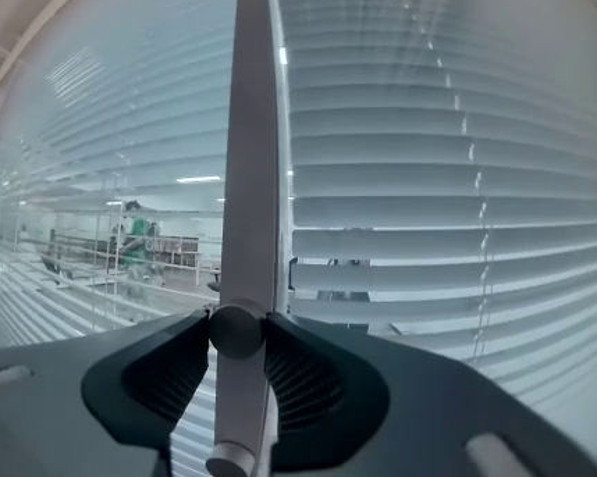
how far away is the point at <337, 317> from the camera in this shot
[metres] Tell me briefly. It's 0.152 metres away.
Estimate depth: the point at <354, 188>. [metres] Tell me briefly. 0.157 metres, roughly.
i need the depth for the point at <134, 34>
[metres] Tell me briefly. Estimated at 0.180 metres.
dist the point at <337, 320> to the point at <383, 257> (metres)? Tell me briefly. Looks like 0.055 metres.
Give the 3D distance separating the point at <134, 34> and the point at <139, 224>. [metres] Tell me briefly. ~0.342 metres
Please tell me the depth of the point at <337, 320> as seen from the camera. [metres] Tell me briefly. Depth: 0.152 metres.
